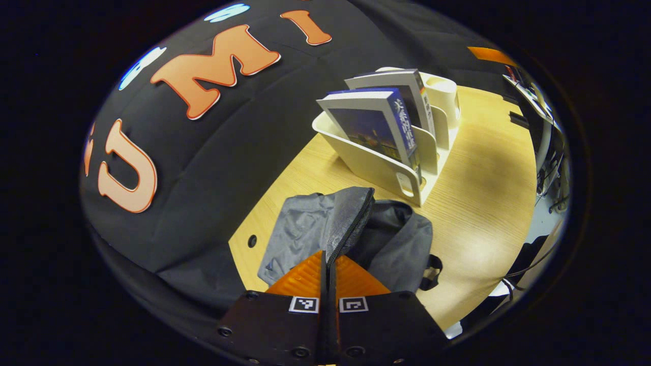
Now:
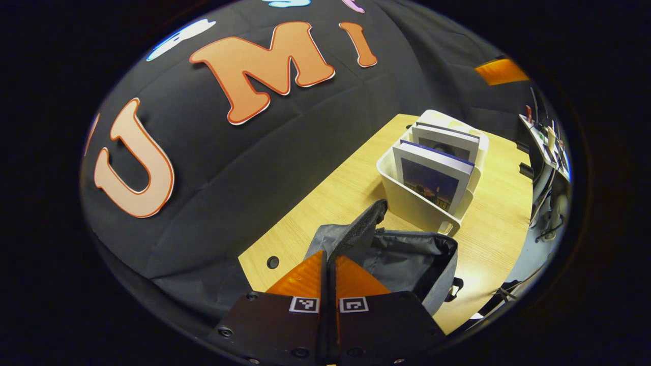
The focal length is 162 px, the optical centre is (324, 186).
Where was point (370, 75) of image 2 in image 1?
[325, 51]
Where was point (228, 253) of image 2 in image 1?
[217, 238]
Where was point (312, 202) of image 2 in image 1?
[284, 178]
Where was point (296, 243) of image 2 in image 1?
[270, 219]
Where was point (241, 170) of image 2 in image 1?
[209, 156]
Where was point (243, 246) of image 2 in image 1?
[231, 230]
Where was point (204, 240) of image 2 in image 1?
[192, 225]
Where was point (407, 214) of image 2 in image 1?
[366, 174]
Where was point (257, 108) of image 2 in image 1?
[209, 102]
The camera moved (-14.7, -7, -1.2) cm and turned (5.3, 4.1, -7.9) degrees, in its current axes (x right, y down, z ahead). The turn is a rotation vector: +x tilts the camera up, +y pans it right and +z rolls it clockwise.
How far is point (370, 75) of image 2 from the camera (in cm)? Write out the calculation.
Match in image 1: (325, 51)
Lens distortion: too large to triangulate
Depth by eye ≈ 52.3 cm
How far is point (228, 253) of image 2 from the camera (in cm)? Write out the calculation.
Match in image 1: (217, 238)
Lens distortion: too large to triangulate
Depth by eye ≈ 50.0 cm
